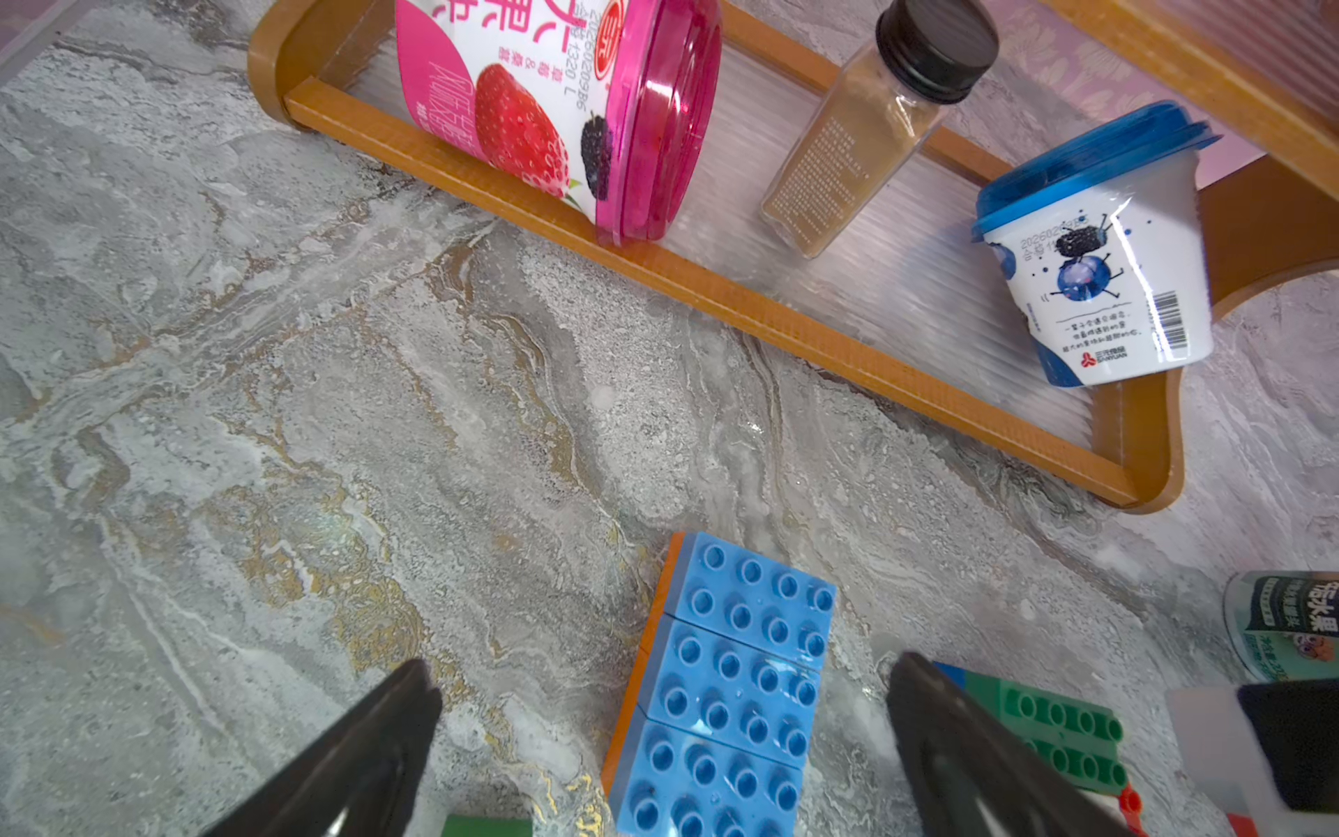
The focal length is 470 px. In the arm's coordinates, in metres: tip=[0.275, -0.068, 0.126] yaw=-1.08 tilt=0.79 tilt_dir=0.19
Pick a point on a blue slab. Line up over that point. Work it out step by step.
Blue slab: pixel (754, 601)
Where the gripper would land: (589, 612)
Gap right in the picture: about 0.059 m
Gap up in the picture: about 0.006 m
Picture right, in the arm's axes = (cos(yaw), sin(yaw)) = (cos(-1.08), sin(-1.08)) = (0.471, -0.882)
Picture up, in the arm's axes = (-sin(yaw), cos(yaw)) = (0.882, 0.471)
Move = gap right * picture right + gap up * picture up = 0.059 * (0.471, -0.882) + 0.006 * (0.882, 0.471) = (0.033, -0.049) m
Goal = tip + move = (0.275, -0.068) + (0.033, -0.049) = (0.308, -0.117) m
Length of the move = sqrt(0.033^2 + (-0.049)^2) = 0.059 m
Lined up before the move (within 0.02 m)? 0.059 >= 0.02, so no
